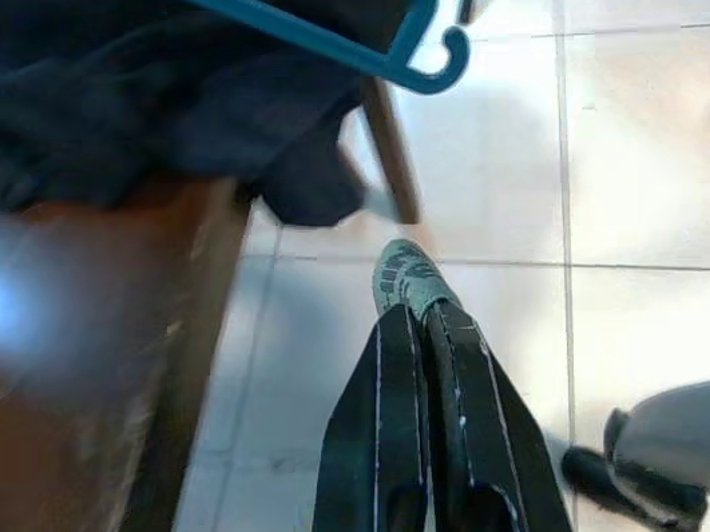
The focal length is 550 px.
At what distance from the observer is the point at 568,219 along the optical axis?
3.192 feet

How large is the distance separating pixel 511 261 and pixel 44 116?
832 mm

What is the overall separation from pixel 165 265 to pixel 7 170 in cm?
10.0

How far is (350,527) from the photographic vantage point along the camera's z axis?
6.5cm

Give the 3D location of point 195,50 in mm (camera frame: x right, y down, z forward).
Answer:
(-77, -105, 267)

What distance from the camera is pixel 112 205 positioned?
0.326 metres

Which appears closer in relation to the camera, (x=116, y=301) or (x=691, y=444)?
(x=116, y=301)

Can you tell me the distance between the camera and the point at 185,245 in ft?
0.989

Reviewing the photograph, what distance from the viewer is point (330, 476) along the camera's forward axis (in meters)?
0.071

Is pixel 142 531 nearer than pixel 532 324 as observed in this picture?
Yes

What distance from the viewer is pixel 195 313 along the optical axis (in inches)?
11.28

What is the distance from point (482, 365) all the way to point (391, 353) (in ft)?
0.048

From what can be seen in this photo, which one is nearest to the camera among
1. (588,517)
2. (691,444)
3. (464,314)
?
(464,314)

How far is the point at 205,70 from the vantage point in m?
0.274

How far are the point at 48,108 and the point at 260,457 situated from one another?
79.0 centimetres

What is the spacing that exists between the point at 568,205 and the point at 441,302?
0.977m

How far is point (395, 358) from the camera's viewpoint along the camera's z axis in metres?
0.084

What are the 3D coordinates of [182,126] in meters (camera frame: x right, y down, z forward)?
(-0.088, -0.071, 0.281)

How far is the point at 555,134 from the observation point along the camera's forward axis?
3.538ft

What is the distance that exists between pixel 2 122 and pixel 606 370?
822 mm

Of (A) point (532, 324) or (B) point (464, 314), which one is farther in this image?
(A) point (532, 324)

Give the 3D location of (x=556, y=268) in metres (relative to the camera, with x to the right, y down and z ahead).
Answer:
(0.354, 0.004, 0.941)

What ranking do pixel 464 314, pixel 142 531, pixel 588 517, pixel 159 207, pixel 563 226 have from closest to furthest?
pixel 464 314 → pixel 142 531 → pixel 159 207 → pixel 588 517 → pixel 563 226
